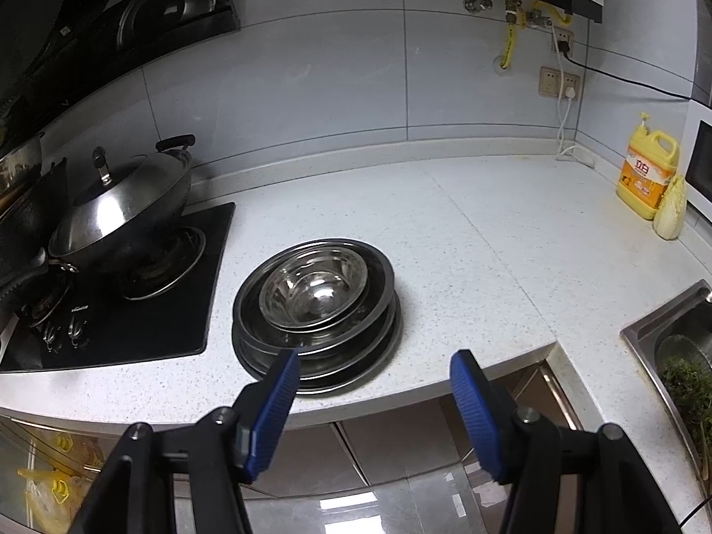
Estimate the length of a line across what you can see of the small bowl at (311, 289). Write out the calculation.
Real size ≈ 12.7 cm
Edges: (260, 308), (366, 268)
Apparent size = √((366 - 260)² + (308 - 268)²) = 113 px
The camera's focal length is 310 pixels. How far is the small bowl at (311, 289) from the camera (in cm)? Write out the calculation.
Distance from the camera = focal length × real size / apparent size = 310 × 12.7 / 113 = 34.8 cm
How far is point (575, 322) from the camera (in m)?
0.345
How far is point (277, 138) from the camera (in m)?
0.621
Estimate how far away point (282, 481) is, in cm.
61.2
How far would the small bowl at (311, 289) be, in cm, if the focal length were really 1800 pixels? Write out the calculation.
Distance from the camera = focal length × real size / apparent size = 1800 × 12.7 / 113 = 202.3 cm
